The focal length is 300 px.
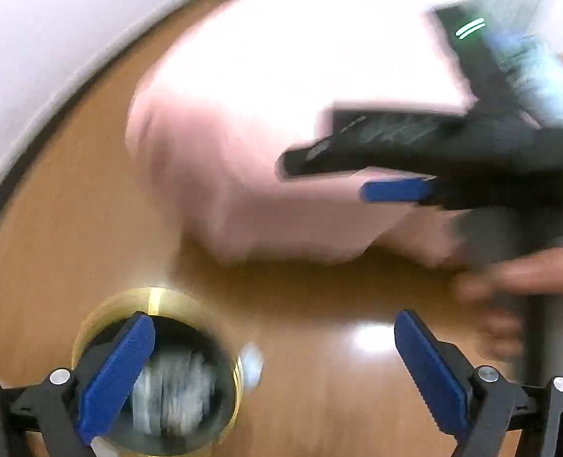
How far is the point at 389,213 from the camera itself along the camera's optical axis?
0.481 meters

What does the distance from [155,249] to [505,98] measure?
0.742m

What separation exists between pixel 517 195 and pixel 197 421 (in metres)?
0.585

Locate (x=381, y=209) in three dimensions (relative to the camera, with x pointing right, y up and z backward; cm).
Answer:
(16.2, 3.1, -46.7)

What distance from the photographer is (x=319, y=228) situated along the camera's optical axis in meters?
0.498

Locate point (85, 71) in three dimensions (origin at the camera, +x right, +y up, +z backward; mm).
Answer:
(-737, 599, -850)

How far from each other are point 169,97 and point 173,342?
42.8 cm

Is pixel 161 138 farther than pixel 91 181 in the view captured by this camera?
No

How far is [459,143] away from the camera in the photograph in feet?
0.317

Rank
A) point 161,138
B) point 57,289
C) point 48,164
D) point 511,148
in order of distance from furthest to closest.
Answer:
point 48,164
point 57,289
point 161,138
point 511,148

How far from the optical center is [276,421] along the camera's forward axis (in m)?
0.563

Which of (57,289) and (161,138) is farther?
(57,289)

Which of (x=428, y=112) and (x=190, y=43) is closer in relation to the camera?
(x=428, y=112)

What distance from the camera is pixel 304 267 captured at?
0.793 m

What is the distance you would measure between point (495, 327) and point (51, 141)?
1.174m

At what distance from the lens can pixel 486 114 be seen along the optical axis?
0.305ft

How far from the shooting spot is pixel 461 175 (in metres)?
0.108

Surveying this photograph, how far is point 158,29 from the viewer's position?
1.327m

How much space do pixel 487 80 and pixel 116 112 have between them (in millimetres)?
1146

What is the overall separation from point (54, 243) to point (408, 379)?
3.293 ft

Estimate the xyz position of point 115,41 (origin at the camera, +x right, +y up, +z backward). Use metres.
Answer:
(-0.706, 0.812, -0.969)

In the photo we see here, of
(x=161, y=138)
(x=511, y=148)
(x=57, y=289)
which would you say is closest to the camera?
(x=511, y=148)

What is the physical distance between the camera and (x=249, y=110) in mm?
422
